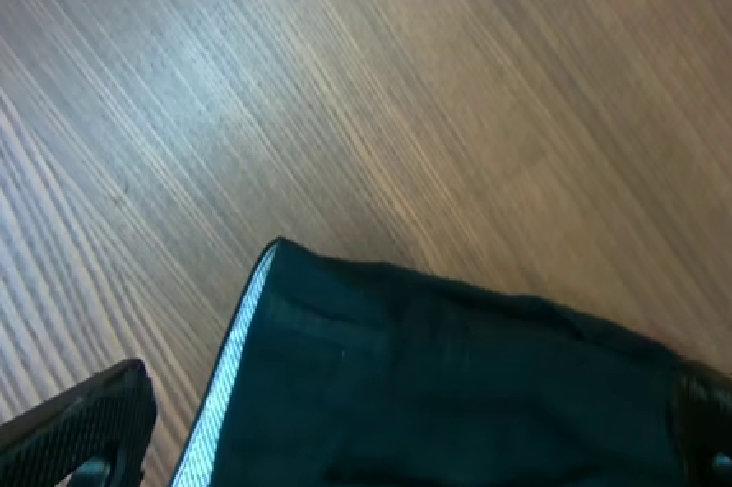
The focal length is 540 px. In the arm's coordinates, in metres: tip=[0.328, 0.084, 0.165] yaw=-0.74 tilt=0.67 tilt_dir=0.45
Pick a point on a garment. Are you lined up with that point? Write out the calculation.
Garment: at (408, 380)
Where the gripper would land if lowered vertically: (313, 321)
Error right in the image ≈ 0.050 m
Error up in the image ≈ -0.031 m
Image right, in the arm's axes = (cos(yaw), sin(yaw)) = (cos(-0.74), sin(-0.74)) = (0.738, -0.674)
Image up, in the arm's axes = (-sin(yaw), cos(yaw)) = (0.674, 0.738)
Move = error right × image right + error up × image up = 0.050 × (0.738, -0.674) + (-0.031) × (0.674, 0.738) = (0.016, -0.057) m
Target = tip + move = (0.328, 0.084) + (0.016, -0.057) = (0.344, 0.027) m
Length of the move = √(0.016² + (-0.057)²) = 0.059 m
Lined up (within 0.02 m)? 0.059 ≥ 0.02, so no
